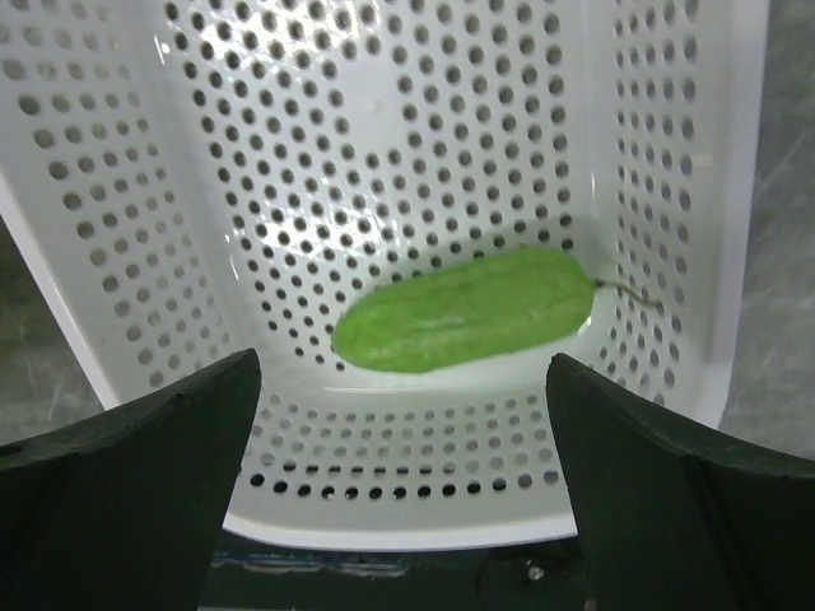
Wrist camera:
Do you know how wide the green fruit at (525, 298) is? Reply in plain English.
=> My estimate is 4.3 centimeters.
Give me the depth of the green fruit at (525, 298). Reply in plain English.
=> Somewhere near 21.1 centimeters.
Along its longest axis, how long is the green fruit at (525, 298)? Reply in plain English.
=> I make the green fruit at (525, 298) about 12.2 centimeters.
